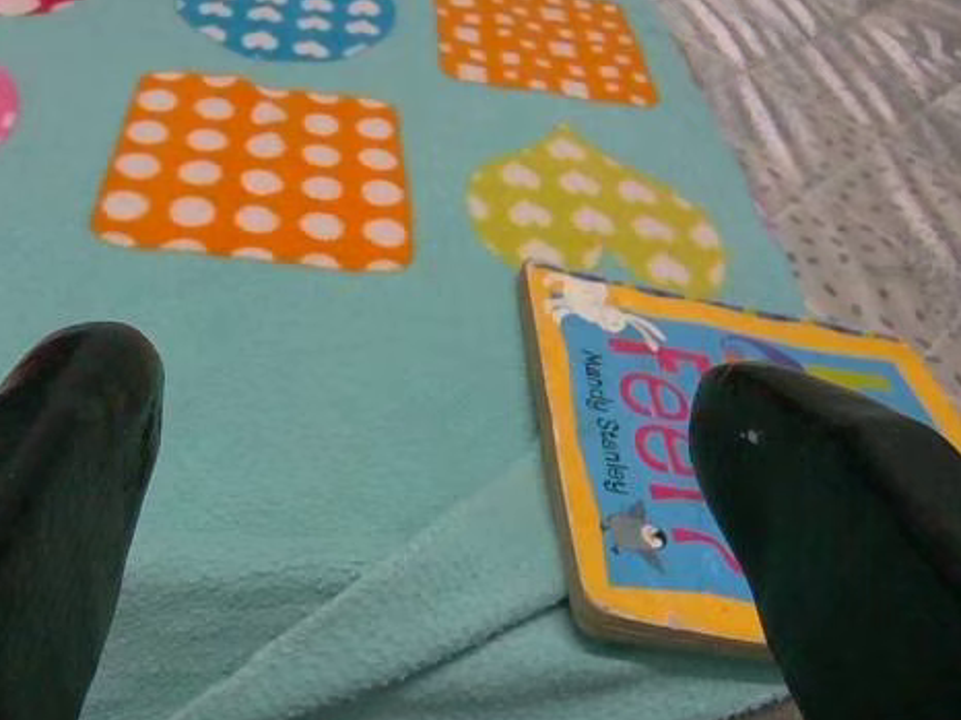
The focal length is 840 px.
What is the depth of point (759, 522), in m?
0.087
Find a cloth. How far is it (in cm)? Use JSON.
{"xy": [44, 139], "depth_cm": 38.2}
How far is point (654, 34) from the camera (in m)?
0.575
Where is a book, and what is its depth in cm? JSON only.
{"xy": [621, 351], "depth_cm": 33.4}
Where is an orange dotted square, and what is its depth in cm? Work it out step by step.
Pixel: (232, 166)
Edge pixels: (115, 154), (406, 186)
Size in the image = √((406 - 115)² + (186 - 154)²) = 293 px
Real size ≈ 13.6 cm
Distance from the camera = focal length · real size / size in the image = 840 · 13.6 / 293 = 39.0 cm
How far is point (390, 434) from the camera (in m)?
0.296
